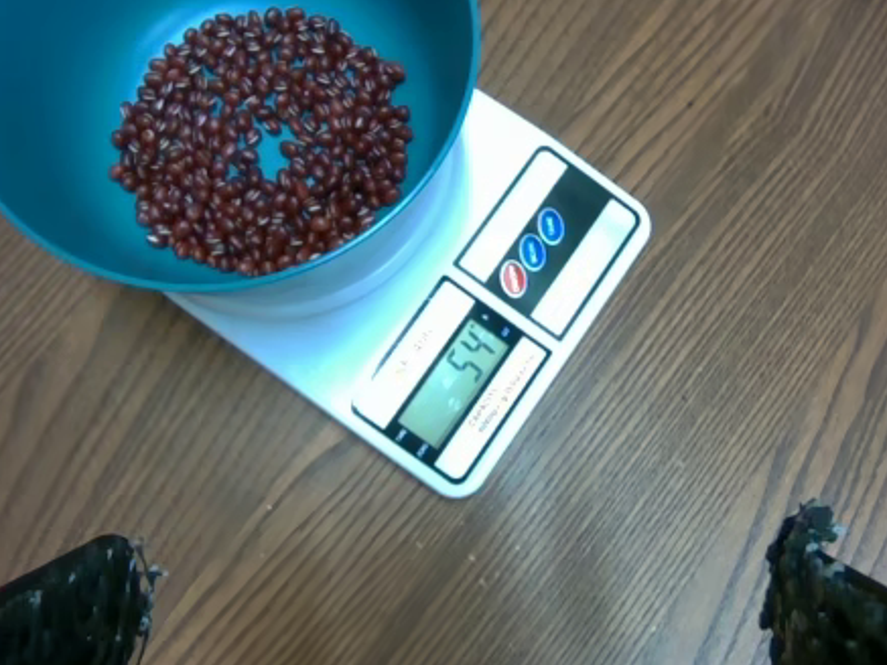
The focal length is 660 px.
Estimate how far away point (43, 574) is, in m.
0.08
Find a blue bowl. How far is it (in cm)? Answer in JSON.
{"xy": [51, 37], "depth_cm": 23.6}
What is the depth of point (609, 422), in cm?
28.7
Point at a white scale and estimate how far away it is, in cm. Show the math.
Pixel: (423, 333)
Endpoints: (317, 403), (523, 119)
Size in the image = sqrt((523 - 317)^2 + (403 - 119)^2) = 351 px
Real size ≈ 15.0 cm
Distance from the camera = focal length * real size / size in the image = 660 * 15.0 / 351 = 28.2 cm
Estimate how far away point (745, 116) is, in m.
0.32
